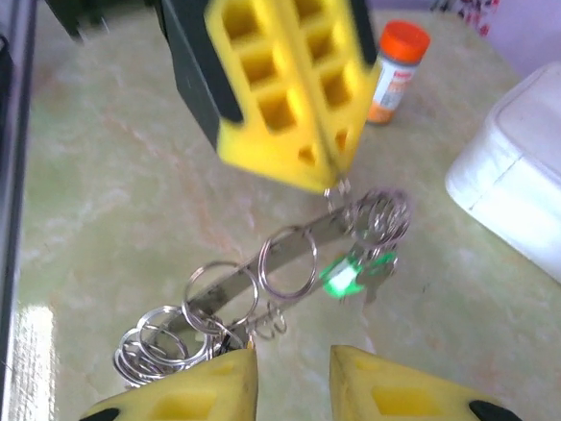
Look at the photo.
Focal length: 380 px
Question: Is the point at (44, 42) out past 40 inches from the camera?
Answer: No

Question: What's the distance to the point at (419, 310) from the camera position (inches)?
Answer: Around 12.9 inches.

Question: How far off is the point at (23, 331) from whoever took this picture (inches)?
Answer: It's about 10.5 inches away.

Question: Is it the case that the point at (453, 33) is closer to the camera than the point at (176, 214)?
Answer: No

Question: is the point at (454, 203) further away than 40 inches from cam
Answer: No

